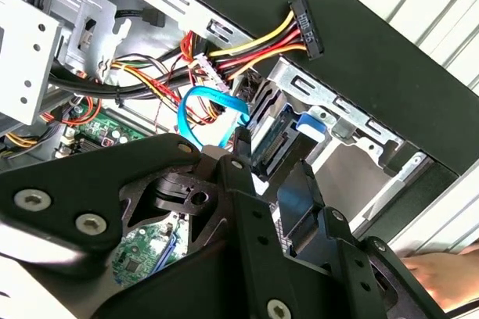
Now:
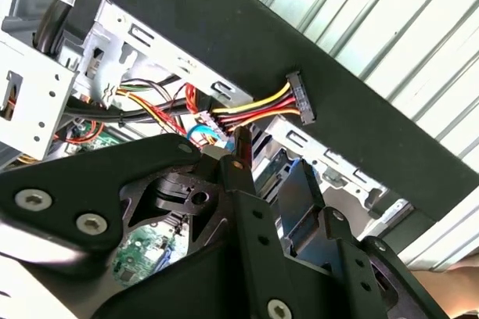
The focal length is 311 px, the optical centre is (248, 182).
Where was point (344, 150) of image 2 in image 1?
[356, 96]
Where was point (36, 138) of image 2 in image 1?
[23, 100]
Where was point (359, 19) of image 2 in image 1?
out of view
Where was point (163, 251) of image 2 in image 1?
[168, 238]
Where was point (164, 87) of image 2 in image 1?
[162, 62]
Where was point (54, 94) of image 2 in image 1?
[39, 48]
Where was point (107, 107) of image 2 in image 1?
[103, 82]
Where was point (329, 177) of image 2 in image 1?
[339, 134]
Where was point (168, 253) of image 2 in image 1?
[174, 240]
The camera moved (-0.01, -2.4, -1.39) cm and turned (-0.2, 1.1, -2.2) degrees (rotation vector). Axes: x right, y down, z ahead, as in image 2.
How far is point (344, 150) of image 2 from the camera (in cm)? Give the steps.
Same point in image 1: (356, 96)
Lens distortion: small
Corrected for the turn = (356, 96) rotated by (0.2, -1.1, 2.2) degrees = (353, 99)
Parallax in y = 99 - 150 = -51 px
Pixels from centre = 99 - 182 = -83 px
Depth = (focal length × move down - pixels from centre × move ahead) / parallax = (311 × (-2.4) - (-83) × (-1.39)) / (-51) = (-746.4 - 115.37) / (-51) = -861.77 / (-51) = 16.9 cm
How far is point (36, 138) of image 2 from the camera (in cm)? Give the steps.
Same point in image 1: (23, 100)
Lens distortion: small
Corrected for the turn = (23, 100) rotated by (0.2, -1.1, 2.2) degrees = (17, 89)
Parallax in y = 89 - 138 = -49 px
Pixels from centre = 89 - 182 = -93 px
Depth = (focal length × move down - pixels from centre × move ahead) / parallax = (311 × (-2.4) - (-93) × (-1.39)) / (-49) = (-746.4 - 129.27) / (-49) = -875.67 / (-49) = 17.9 cm
